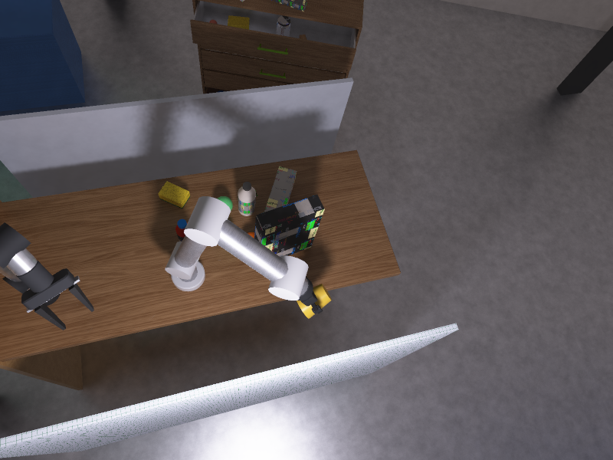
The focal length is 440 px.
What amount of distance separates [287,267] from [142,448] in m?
1.405

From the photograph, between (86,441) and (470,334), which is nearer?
(86,441)

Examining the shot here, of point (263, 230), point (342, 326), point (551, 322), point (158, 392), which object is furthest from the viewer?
point (551, 322)

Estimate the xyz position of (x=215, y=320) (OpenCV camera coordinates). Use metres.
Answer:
(-0.467, 0.463, 2.284)

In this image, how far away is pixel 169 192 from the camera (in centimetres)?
162.6

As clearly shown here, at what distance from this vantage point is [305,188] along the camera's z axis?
68.95 inches

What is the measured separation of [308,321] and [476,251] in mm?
1110

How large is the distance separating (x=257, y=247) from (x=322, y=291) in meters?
0.335

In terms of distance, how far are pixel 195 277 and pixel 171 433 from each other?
97.4 centimetres

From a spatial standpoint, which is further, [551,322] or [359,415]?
[551,322]

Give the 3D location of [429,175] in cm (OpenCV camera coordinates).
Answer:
(78.7, -34.6, 284.1)

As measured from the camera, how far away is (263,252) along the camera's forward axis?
112.2 centimetres

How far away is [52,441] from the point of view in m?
1.272

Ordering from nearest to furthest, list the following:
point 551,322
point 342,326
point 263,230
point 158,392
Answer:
point 263,230
point 158,392
point 342,326
point 551,322

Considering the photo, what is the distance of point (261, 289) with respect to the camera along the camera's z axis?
5.108 feet

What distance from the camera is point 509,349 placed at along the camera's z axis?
2423 mm

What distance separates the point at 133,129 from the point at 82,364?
117.4 cm

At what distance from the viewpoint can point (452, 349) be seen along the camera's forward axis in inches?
93.76

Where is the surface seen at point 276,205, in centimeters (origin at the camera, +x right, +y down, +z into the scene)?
(-10.8, -8.8, 162.4)

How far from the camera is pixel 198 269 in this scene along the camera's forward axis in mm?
1522

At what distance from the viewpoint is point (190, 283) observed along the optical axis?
4.913 feet

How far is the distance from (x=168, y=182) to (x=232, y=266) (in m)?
0.397
